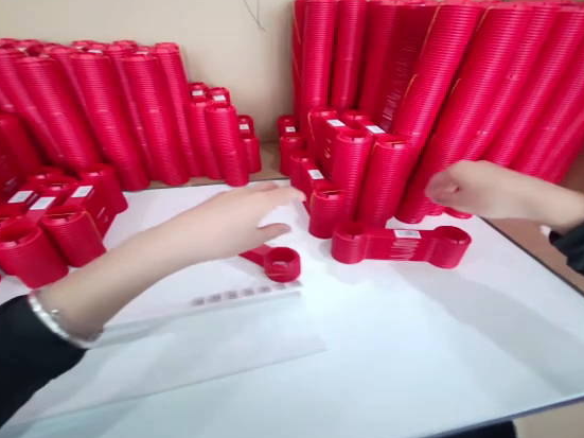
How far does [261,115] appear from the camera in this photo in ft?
2.053

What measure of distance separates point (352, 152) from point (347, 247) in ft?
0.482

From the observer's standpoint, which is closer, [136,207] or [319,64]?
[319,64]

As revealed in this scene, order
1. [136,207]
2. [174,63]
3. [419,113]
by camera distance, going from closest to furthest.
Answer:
[419,113]
[174,63]
[136,207]

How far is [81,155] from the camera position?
44.6 centimetres

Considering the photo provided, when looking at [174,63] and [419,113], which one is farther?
[174,63]

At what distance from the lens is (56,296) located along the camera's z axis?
0.206 meters

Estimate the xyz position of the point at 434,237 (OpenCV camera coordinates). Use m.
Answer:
(0.158, 0.026, 0.379)

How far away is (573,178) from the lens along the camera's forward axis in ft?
1.596

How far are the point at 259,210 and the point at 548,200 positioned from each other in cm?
21.3

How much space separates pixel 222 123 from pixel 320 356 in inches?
14.34

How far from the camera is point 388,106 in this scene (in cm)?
40.5

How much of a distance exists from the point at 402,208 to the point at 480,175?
19.8 cm

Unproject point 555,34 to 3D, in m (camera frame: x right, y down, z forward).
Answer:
(0.261, -0.240, 0.287)

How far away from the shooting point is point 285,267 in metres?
0.374

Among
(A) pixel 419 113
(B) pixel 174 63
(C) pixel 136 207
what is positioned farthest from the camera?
(C) pixel 136 207

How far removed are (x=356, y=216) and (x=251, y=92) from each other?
38.3cm

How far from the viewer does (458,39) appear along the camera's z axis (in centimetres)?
28.4

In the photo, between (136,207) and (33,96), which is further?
(136,207)

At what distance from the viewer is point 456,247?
1.234 ft

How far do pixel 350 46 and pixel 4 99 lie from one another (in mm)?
467

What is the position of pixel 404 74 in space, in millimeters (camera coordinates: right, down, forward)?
(135, -228, 359)

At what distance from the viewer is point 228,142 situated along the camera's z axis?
463 millimetres
